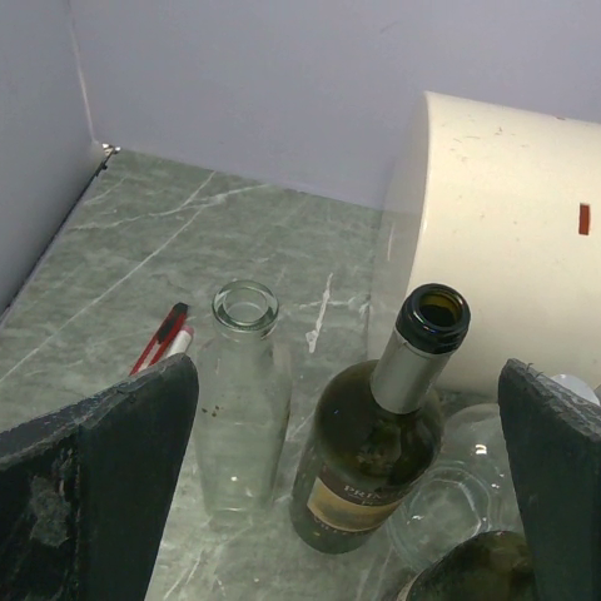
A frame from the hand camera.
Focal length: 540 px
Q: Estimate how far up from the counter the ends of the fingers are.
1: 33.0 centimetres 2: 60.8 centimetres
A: 1
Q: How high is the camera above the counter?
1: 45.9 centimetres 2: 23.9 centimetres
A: 1
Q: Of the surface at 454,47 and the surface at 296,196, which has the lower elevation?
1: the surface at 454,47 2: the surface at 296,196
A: 2
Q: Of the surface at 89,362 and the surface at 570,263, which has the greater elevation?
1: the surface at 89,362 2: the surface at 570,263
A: 2
